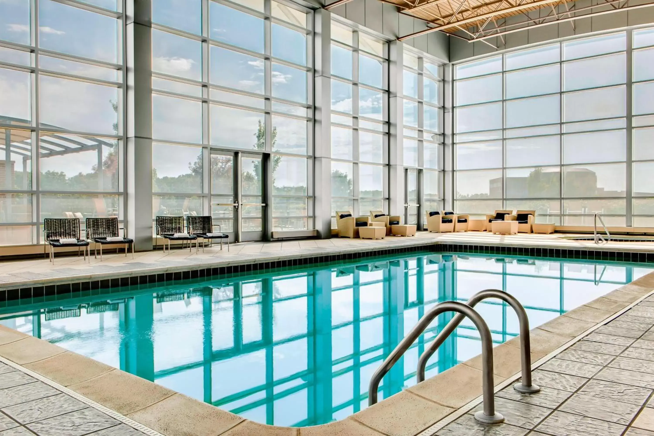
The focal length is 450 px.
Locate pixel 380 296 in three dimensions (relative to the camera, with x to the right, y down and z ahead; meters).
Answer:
(0.71, 1.04, 5.96)

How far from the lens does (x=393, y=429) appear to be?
1935 mm

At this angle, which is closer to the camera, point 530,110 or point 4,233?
point 4,233

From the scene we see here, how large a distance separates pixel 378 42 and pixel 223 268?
10222 millimetres

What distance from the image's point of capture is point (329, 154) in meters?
12.7

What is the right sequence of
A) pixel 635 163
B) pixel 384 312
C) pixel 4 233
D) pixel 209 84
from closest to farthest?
pixel 384 312
pixel 4 233
pixel 209 84
pixel 635 163

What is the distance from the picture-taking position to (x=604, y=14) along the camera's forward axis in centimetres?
1370

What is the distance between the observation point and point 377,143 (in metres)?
14.7

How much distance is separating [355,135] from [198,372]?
1133cm

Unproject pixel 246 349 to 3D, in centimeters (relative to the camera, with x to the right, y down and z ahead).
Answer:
(-68, 111, 382)

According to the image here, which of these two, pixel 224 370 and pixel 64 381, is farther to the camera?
pixel 224 370

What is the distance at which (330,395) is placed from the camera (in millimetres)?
2943

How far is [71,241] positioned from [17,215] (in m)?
1.23

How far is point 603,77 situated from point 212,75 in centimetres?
1192

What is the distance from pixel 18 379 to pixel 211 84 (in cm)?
879

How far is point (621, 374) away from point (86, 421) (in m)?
2.78

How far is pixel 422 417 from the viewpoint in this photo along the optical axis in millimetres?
2033

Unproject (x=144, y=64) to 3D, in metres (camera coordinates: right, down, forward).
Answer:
(-3.63, -3.05, 9.03)

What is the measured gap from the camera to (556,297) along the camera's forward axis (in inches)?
228

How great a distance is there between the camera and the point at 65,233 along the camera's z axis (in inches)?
316

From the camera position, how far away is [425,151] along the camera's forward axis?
16.6 meters

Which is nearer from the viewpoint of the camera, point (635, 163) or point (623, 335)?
point (623, 335)

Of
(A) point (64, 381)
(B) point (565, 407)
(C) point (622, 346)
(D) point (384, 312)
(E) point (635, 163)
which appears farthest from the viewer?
(E) point (635, 163)
